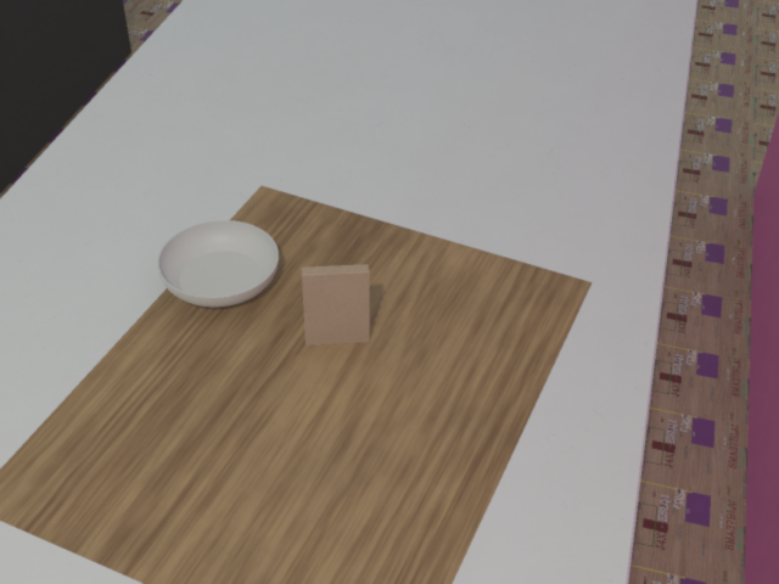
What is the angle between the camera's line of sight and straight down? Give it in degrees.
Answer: Approx. 48°
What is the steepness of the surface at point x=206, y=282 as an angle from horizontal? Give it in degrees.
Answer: Approx. 0°
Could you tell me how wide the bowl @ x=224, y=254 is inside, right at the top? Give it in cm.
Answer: Approx. 11.0 centimeters
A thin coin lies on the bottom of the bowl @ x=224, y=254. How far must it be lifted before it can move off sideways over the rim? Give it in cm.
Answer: Approx. 2.4 centimeters
